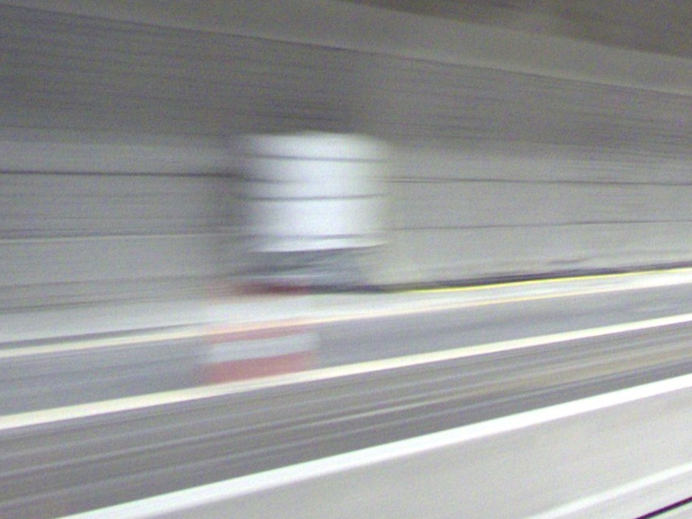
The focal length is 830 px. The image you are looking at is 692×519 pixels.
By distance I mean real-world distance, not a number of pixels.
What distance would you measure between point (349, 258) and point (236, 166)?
1.78 m

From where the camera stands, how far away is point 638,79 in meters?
13.8

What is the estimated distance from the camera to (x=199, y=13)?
989cm

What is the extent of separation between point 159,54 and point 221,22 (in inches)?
31.3

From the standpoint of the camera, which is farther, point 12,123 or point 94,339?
point 12,123

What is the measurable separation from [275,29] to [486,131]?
3.83 meters

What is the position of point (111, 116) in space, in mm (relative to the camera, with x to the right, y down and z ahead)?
(-2573, -1560, 9825)

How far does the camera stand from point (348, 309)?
9.65 m

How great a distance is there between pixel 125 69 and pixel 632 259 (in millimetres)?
8783

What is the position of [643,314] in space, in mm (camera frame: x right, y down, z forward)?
(3394, 627, 9164)

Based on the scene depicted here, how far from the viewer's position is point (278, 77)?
10.7 m

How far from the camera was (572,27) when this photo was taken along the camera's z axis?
1256 centimetres

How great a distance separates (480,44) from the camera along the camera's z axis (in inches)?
470

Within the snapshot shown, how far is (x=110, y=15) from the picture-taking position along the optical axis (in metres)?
9.47

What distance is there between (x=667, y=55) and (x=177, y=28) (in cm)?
869

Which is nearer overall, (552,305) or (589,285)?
(552,305)

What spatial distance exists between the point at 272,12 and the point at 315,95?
1.23 meters

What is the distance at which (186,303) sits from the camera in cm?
969

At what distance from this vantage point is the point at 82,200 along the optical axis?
9751 millimetres

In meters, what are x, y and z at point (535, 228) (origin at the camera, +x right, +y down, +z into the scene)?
(3.04, -0.46, 13.06)

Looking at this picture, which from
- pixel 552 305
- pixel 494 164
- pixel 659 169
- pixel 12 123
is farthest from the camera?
pixel 659 169

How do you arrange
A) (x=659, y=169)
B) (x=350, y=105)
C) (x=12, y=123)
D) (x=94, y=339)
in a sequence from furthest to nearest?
(x=659, y=169) > (x=350, y=105) > (x=12, y=123) > (x=94, y=339)

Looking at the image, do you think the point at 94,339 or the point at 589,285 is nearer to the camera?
the point at 94,339
